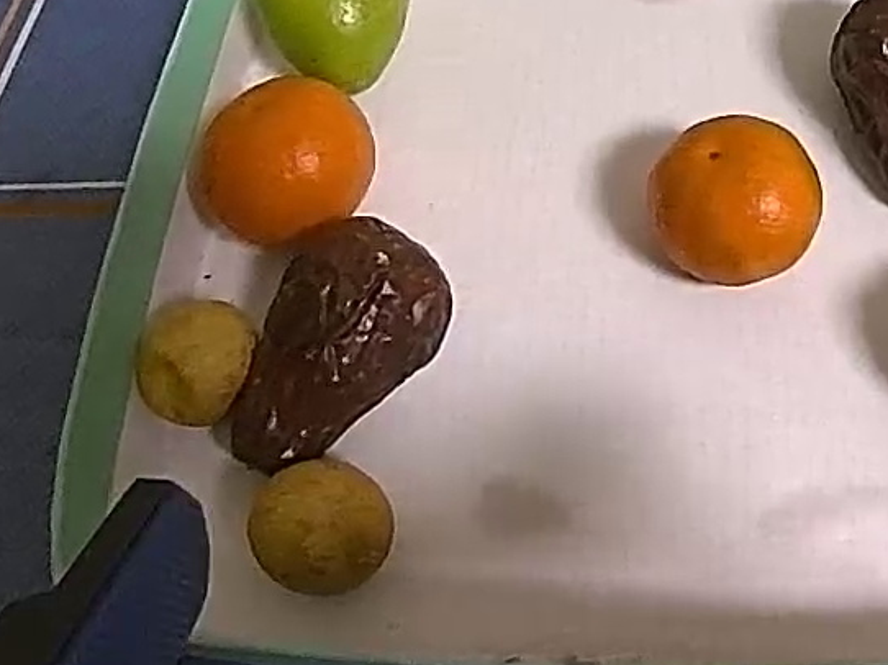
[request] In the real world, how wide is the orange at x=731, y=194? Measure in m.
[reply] 0.035 m
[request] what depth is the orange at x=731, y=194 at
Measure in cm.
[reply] 19.8 cm
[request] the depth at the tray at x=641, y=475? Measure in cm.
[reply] 19.4 cm
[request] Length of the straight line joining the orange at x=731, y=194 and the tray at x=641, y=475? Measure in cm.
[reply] 5.9 cm
